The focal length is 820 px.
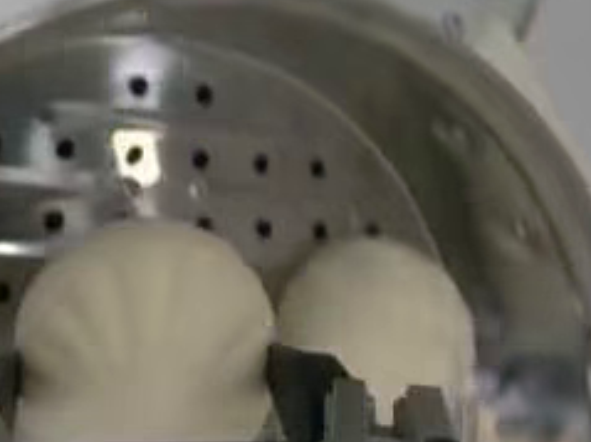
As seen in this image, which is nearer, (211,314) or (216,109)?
(211,314)

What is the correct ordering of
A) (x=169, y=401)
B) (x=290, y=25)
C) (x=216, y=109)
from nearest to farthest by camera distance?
(x=169, y=401) < (x=290, y=25) < (x=216, y=109)

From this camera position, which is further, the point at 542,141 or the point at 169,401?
the point at 542,141

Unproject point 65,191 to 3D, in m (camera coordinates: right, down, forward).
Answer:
(-0.074, -0.009, 0.256)

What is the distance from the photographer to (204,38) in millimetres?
275

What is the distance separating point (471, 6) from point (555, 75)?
0.087m

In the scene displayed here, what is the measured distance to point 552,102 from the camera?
601 mm

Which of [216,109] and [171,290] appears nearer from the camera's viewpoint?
[171,290]

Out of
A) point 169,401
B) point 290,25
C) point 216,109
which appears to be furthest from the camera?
point 216,109

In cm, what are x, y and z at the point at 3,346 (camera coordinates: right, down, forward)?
(-9.1, 4.0, 24.5)

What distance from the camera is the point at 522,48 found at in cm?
58.2

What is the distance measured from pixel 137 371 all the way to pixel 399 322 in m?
0.099

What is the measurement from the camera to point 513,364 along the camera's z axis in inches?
12.87

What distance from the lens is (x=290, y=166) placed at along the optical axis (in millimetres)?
306

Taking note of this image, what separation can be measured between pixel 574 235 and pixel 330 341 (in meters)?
0.083

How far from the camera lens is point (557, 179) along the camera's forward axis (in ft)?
0.887

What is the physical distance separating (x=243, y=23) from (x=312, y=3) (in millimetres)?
35

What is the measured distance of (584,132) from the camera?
0.619 meters

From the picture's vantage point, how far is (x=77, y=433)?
212 millimetres

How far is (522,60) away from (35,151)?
0.404 m

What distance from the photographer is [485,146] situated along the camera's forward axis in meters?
0.284

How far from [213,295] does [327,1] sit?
85mm

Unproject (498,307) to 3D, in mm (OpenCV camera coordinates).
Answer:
(72, 32, 327)
